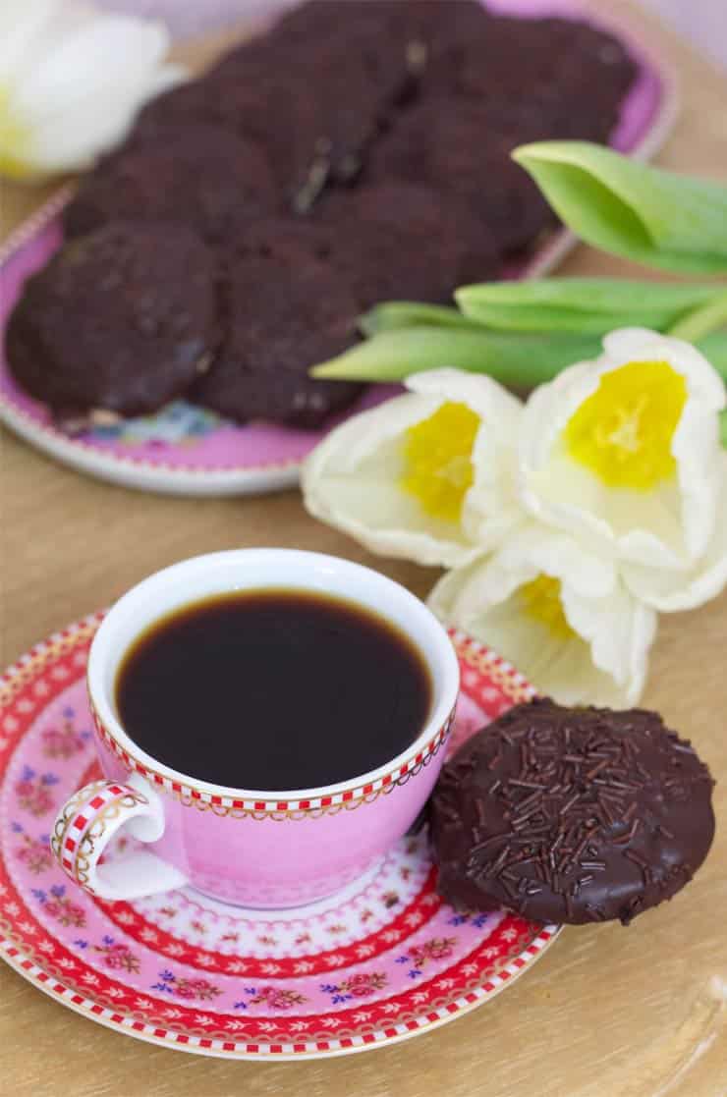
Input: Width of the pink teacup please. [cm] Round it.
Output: around 8 centimeters
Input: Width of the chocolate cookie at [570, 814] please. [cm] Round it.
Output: around 6 centimeters
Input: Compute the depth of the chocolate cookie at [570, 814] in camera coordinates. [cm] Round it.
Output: around 52 centimeters
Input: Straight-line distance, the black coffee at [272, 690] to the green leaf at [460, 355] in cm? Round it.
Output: around 16 centimeters
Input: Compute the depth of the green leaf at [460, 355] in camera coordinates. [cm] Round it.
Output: around 66 centimeters
